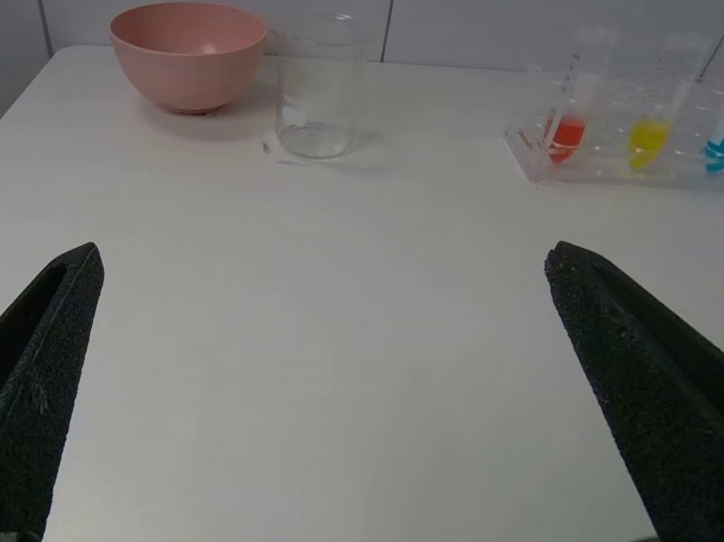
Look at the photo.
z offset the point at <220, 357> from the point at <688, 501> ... 9.5 inches
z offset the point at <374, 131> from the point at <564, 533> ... 10.3 inches
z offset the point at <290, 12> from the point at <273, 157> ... 6.3 inches
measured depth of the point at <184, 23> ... 22.1 inches
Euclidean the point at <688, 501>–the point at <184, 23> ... 23.7 inches
